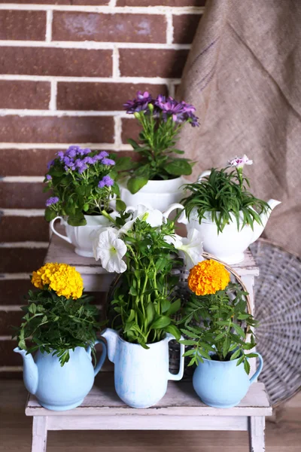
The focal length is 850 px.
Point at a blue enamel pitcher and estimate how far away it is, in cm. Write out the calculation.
Location: (60, 377)
Edge pixels: (24, 383), (99, 370)
Apparent span = sqrt((99 - 24)^2 + (383 - 370)^2) = 76 px
Real span ≈ 12.5 cm
Distance from the camera = focal length * real span / apparent span = 850 * 12.5 / 76 = 139.8 cm
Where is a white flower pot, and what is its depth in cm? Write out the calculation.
Location: (229, 236)
Edge pixels: (178, 221), (259, 234)
Apparent span = sqrt((259 - 178)^2 + (234 - 221)^2) = 82 px
Real span ≈ 14.0 cm
Distance from the camera = focal length * real span / apparent span = 850 * 14.0 / 82 = 145.1 cm
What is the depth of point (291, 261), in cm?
174.0
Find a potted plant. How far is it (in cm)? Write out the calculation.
Location: (141, 303)
Edge pixels: (139, 206), (144, 406)
Apparent span = sqrt((144 - 139)^2 + (406 - 206)^2) = 200 px
Real span ≈ 33.1 cm
Distance from the camera = focal length * real span / apparent span = 850 * 33.1 / 200 = 140.7 cm
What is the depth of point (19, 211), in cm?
178.0
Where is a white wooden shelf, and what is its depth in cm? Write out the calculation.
Location: (156, 415)
Edge pixels: (25, 413), (269, 413)
Apparent span = 269 - 25 = 244 px
Real span ≈ 41.3 cm
Distance from the camera = focal length * real span / apparent span = 850 * 41.3 / 244 = 143.9 cm
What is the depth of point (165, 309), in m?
1.43
